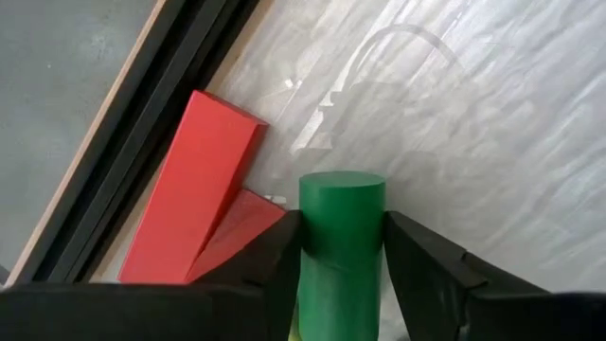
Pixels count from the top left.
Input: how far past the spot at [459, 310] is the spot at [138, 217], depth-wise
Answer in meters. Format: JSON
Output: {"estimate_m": 0.081}
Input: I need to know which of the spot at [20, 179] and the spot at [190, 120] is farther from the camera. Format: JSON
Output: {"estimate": "spot at [20, 179]"}
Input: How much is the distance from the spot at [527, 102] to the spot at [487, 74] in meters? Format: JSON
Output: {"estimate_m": 0.018}
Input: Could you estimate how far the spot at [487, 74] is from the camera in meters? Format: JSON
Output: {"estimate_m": 0.110}
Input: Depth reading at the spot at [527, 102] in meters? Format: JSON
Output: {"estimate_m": 0.109}
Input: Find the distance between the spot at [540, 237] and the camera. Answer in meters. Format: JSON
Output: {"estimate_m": 0.116}
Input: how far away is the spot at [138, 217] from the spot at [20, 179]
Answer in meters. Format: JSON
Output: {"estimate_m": 0.062}
